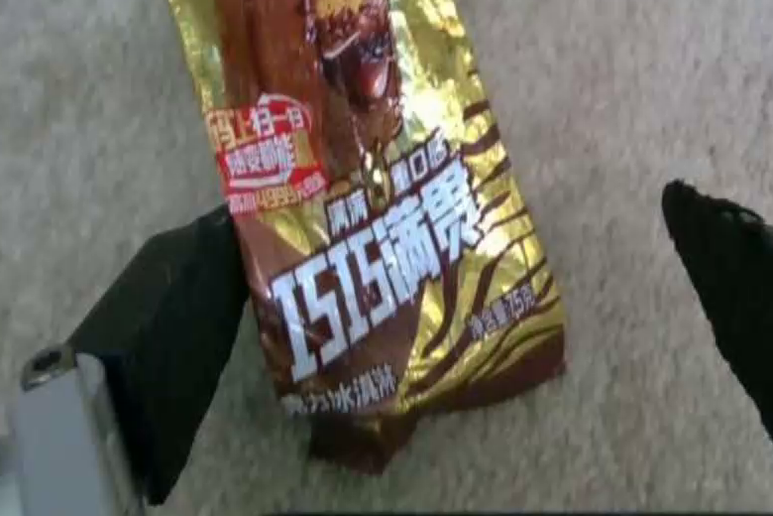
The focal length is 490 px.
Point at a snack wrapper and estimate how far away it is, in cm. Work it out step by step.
Position in the image: (352, 140)
Opposite edges: (218, 165), (483, 86)
Size in the image = √((483 − 218)² + (165 − 86)²) = 277 px
Physical size ≈ 6.2 cm
Distance from the camera = focal length × physical size / size in the image = 490 × 6.2 / 277 = 11.0 cm
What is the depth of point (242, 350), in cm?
11.0
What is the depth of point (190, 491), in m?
0.100
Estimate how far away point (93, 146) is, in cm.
10.9
